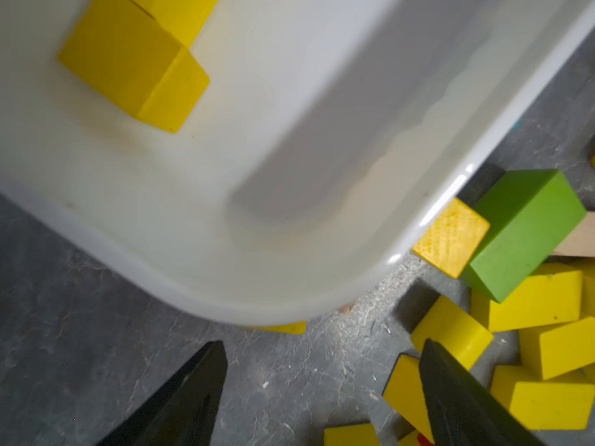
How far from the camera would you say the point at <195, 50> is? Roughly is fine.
Its depth is about 5 inches.
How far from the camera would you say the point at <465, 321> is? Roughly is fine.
Its depth is about 5 inches.
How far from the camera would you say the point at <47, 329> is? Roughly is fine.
Its depth is about 5 inches.
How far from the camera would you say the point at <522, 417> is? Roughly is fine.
Its depth is about 6 inches.
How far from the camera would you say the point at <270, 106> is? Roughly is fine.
Its depth is about 5 inches.
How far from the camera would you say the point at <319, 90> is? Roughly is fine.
Its depth is about 5 inches.
